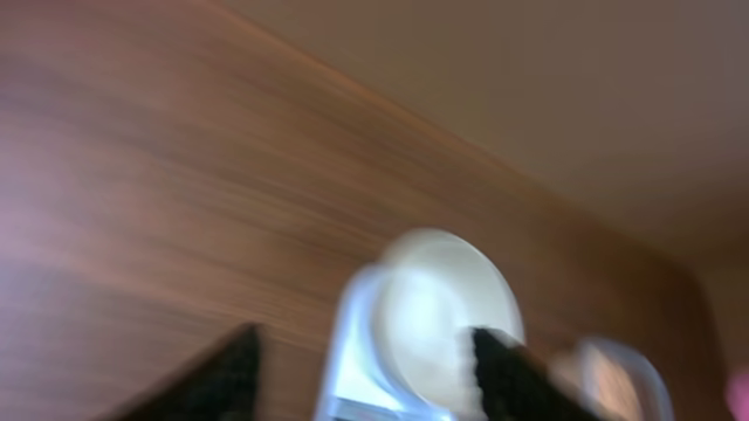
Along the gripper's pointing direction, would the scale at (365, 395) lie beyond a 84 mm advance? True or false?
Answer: True
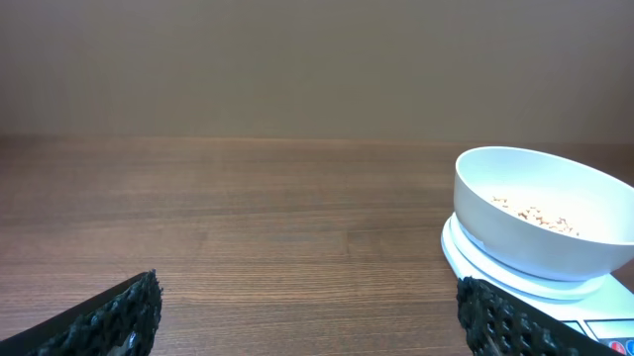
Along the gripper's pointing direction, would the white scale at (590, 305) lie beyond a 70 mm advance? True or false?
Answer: True
